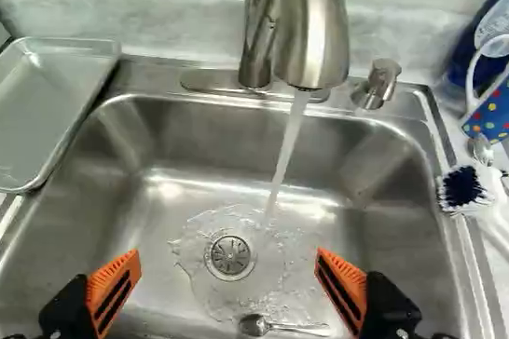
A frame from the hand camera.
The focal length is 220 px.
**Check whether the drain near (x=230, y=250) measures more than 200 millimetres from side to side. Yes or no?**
no

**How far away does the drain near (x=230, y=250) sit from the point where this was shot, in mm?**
479 millimetres.

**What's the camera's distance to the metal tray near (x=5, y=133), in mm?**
Its depth is about 352 millimetres.

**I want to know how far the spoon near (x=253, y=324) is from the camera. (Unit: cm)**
The depth is 41.6 centimetres.

